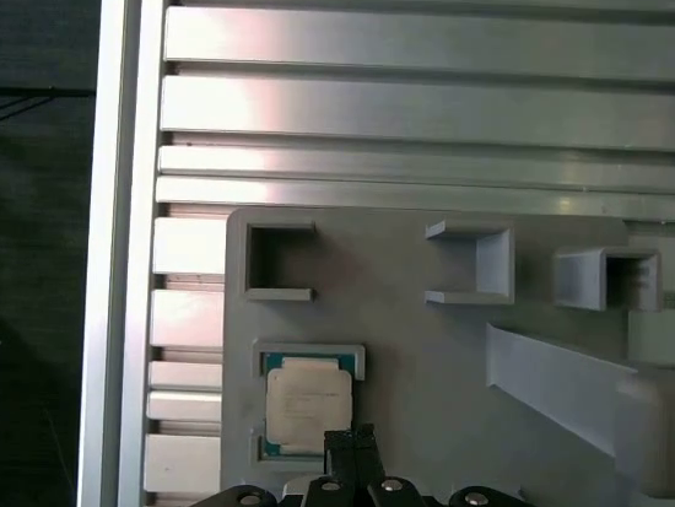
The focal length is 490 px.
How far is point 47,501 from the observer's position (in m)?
1.077

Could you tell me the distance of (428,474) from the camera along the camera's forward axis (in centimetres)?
25.9

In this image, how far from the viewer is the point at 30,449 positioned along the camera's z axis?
108.1 centimetres

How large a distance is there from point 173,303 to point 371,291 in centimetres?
10.9

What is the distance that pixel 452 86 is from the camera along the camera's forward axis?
274mm

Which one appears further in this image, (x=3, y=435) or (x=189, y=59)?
(x=3, y=435)

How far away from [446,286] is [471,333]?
28 mm

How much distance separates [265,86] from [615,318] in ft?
0.753

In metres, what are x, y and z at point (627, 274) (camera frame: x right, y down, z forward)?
(0.142, 0.010, 0.242)

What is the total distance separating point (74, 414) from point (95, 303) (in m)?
1.009

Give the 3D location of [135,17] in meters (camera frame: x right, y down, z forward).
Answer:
(-0.115, -0.134, 0.273)

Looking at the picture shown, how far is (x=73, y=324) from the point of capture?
3.613 feet

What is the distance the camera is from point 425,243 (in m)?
0.264

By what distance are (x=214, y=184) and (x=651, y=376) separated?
217 mm

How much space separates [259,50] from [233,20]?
0.90 inches

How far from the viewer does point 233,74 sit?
27.4 cm

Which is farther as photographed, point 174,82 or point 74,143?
point 74,143

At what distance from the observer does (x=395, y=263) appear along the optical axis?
263 mm

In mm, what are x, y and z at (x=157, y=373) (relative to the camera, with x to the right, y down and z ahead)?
(-99, 67, 265)

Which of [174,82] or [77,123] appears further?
[77,123]

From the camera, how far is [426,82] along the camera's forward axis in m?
0.276
